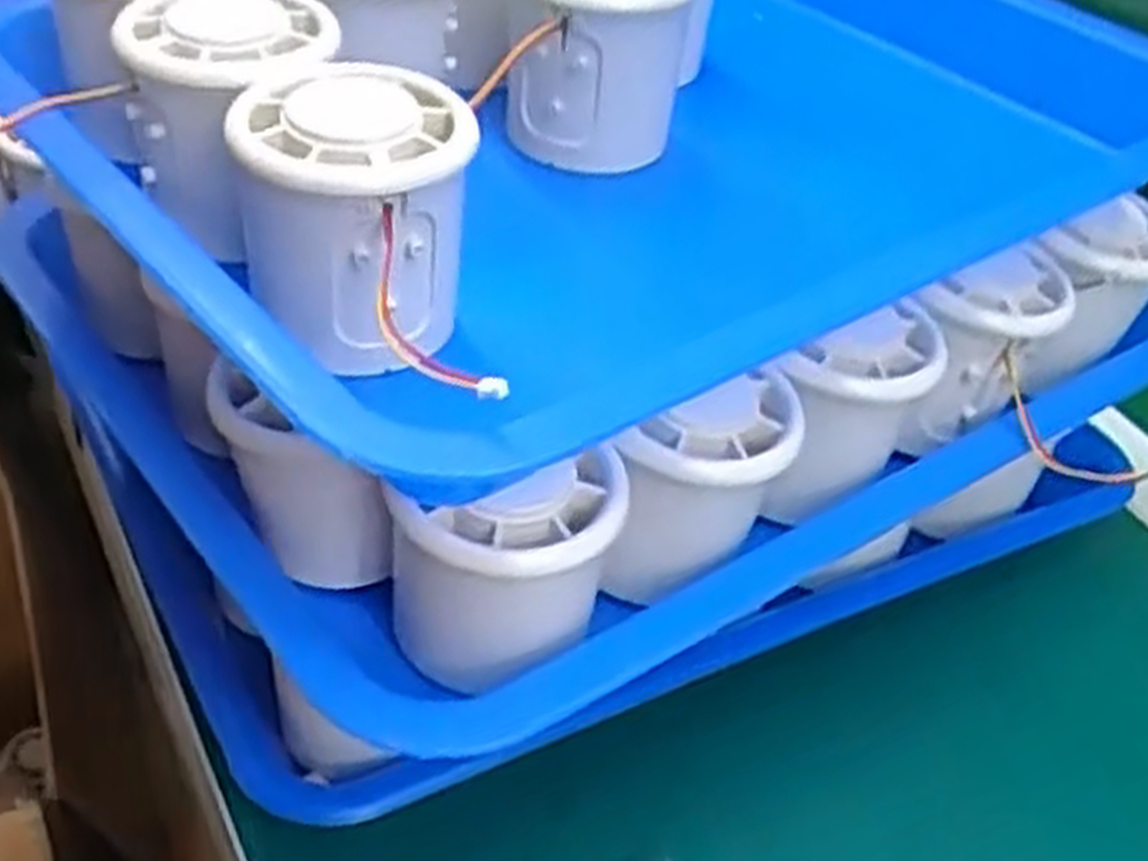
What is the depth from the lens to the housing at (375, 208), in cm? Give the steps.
Opposite edges: (357, 61), (357, 377)
Physical span parallel to the image plane ≈ 7.7 cm
Span in the image = 377 - 61 = 316 px
Focal length ≈ 1290 px
Distance from the camera = focal length * physical span / span in the image = 1290 * 7.7 / 316 = 31.4 cm
